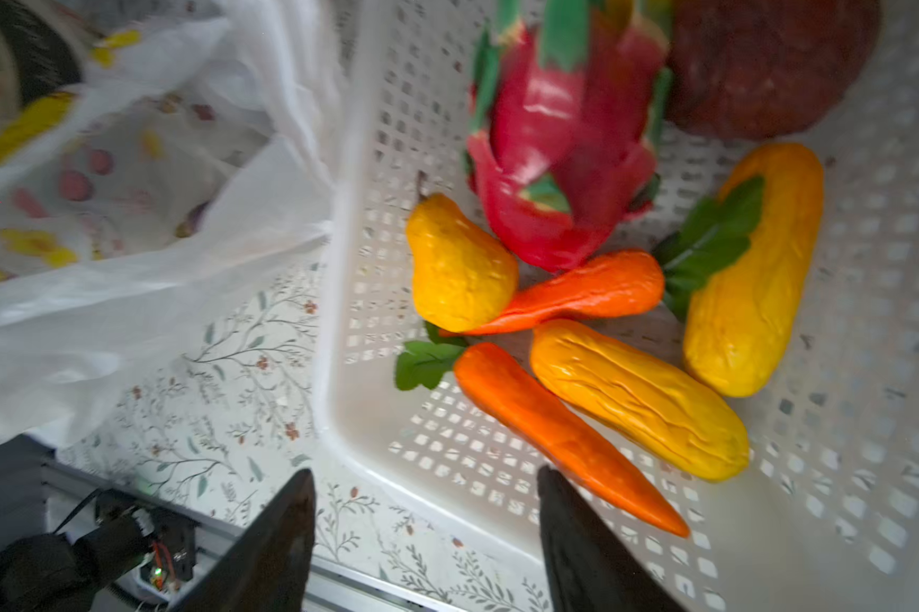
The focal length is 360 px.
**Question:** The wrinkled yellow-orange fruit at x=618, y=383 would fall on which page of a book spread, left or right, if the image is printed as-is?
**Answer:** Right.

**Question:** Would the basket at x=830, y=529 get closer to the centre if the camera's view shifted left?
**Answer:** No.

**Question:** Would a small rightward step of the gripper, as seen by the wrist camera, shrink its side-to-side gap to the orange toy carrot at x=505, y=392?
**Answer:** Yes.

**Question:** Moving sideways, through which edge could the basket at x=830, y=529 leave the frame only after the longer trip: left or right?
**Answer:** Left.

